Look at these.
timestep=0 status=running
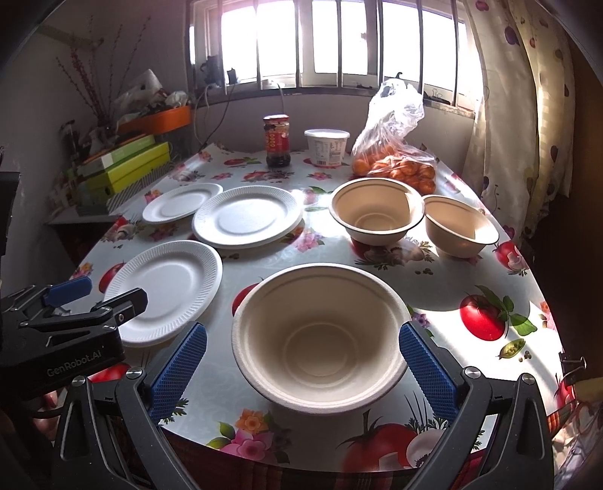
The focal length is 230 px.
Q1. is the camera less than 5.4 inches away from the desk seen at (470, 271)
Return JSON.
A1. {"result": false}

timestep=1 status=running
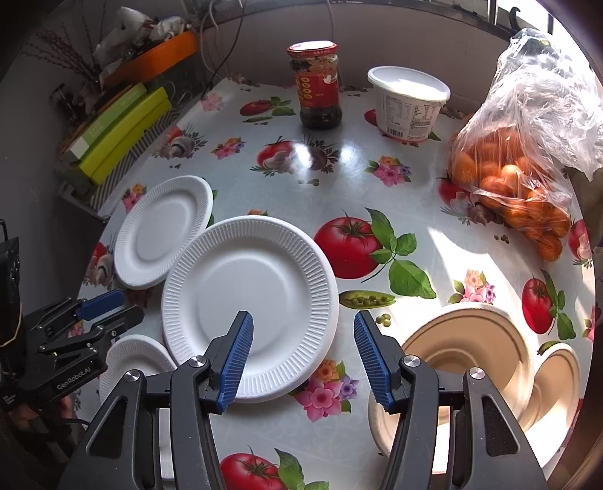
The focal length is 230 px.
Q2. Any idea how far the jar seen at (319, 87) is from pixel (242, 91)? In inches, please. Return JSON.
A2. {"result_in": 10.6}

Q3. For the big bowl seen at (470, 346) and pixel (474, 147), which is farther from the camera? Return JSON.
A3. {"result": "pixel (474, 147)"}

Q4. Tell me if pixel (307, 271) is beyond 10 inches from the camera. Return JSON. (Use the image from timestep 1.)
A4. {"result": false}

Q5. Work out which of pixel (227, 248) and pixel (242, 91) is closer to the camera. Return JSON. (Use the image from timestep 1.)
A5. {"result": "pixel (227, 248)"}

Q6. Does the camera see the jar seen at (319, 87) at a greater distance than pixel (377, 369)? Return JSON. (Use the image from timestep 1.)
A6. {"result": true}

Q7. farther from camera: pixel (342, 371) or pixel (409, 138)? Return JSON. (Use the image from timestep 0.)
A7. {"result": "pixel (409, 138)"}

